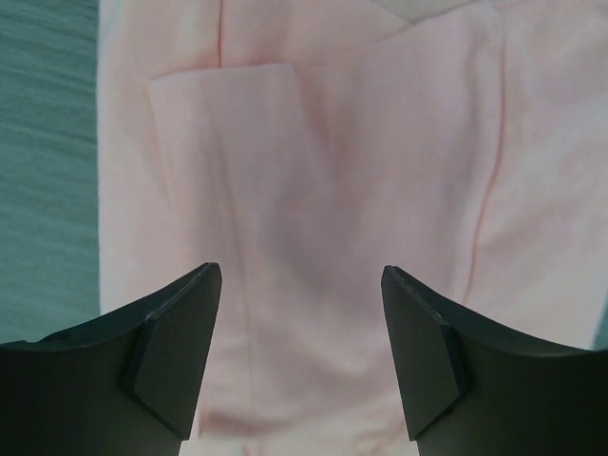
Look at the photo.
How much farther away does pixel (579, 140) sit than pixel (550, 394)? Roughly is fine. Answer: 5 in
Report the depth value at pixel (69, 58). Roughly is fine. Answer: 7 in
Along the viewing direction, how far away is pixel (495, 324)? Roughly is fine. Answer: 3 in
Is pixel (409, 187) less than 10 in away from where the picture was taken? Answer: yep
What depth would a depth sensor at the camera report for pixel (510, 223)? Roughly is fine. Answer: 7 in
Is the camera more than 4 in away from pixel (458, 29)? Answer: yep
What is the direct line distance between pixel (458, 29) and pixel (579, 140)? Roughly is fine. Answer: 3 in
